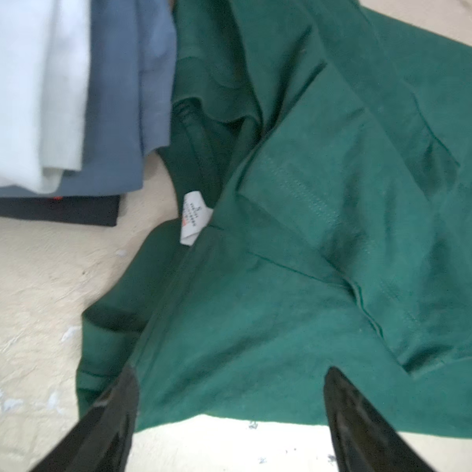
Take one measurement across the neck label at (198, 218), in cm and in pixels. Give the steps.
True size ≈ 1.6 cm
Edge pixels: (181, 217), (210, 220)
Apparent size = √((210 − 181)² + (220 − 217)²) = 29 px
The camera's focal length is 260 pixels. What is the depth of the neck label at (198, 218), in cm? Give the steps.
Distance = focal length × true size / apparent size = 260 × 1.6 / 29 = 14.3 cm
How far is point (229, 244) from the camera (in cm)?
14.1
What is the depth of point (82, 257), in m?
0.16
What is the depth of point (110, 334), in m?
0.14
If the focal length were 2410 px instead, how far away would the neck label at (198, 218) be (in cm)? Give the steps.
Distance = focal length × true size / apparent size = 2410 × 1.6 / 29 = 133.0 cm
